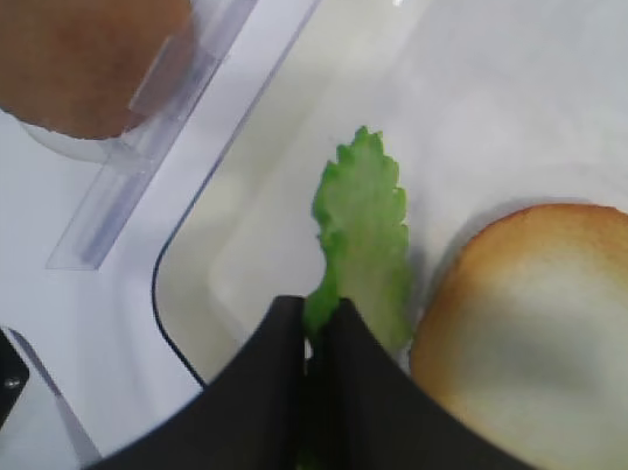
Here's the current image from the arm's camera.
Prompt: Which is farther out, the spot at pixel x=36, y=392 or the spot at pixel x=608, y=14?
Response: The spot at pixel x=36, y=392.

Prompt: Which one's further back, the spot at pixel x=393, y=369 or the spot at pixel x=157, y=55?
Response: The spot at pixel x=157, y=55.

Prompt: The spot at pixel x=454, y=76 is how far from the spot at pixel x=393, y=369? (in millimeters)
Response: Approx. 151 mm.

Prompt: depth from camera for the spot at pixel x=33, y=392
(in millimeters)
Response: Approx. 368 mm.

Prompt: is the spot at pixel x=295, y=420 nearer to camera compared to the spot at pixel x=454, y=76
Response: Yes.

